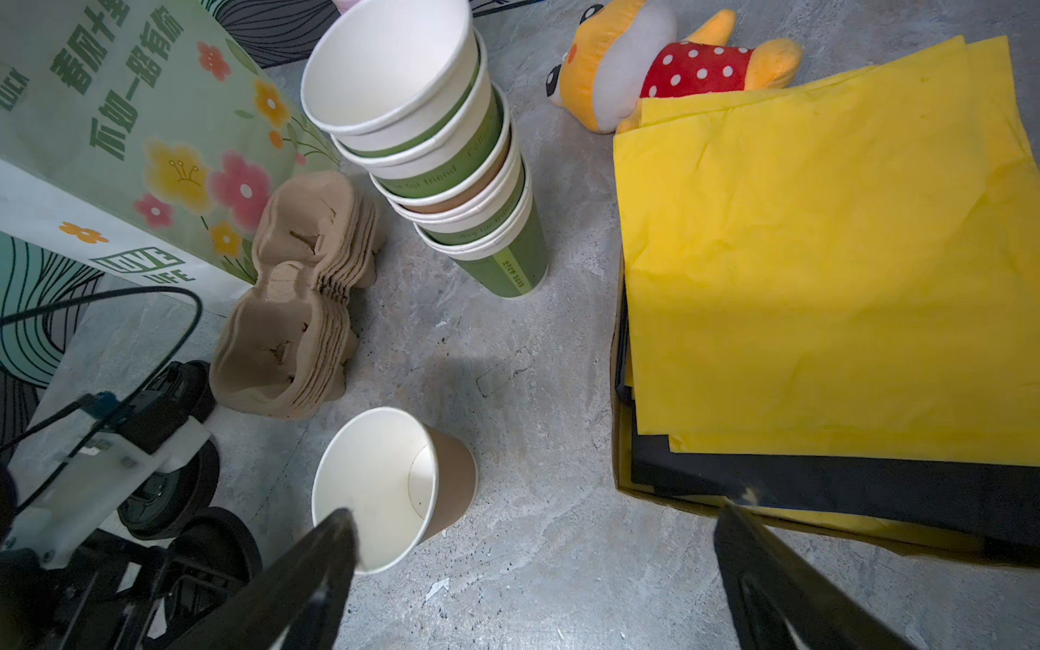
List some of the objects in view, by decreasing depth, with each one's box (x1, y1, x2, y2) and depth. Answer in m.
1. yellow plush toy: [547, 0, 802, 133], 0.310 m
2. brown paper cup: [311, 407, 478, 574], 0.302 m
3. green and white paper cup: [415, 174, 548, 298], 0.270 m
4. yellow paper sheet: [615, 38, 1040, 465], 0.222 m
5. green and white paper cup: [391, 143, 526, 245], 0.215 m
6. black folded cloth: [632, 408, 1040, 547], 0.198 m
7. green and white paper cup: [301, 0, 479, 157], 0.195 m
8. green and white paper cup: [334, 44, 504, 198], 0.178 m

